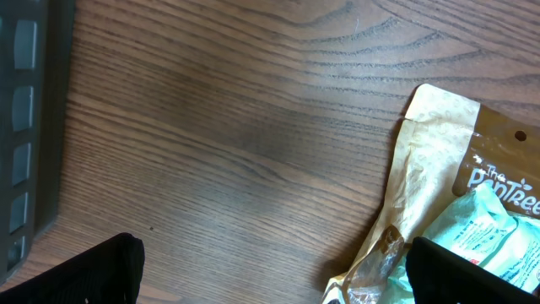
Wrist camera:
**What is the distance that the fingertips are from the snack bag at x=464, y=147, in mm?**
169

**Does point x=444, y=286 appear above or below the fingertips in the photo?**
below

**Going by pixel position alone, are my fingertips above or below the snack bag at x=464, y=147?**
below

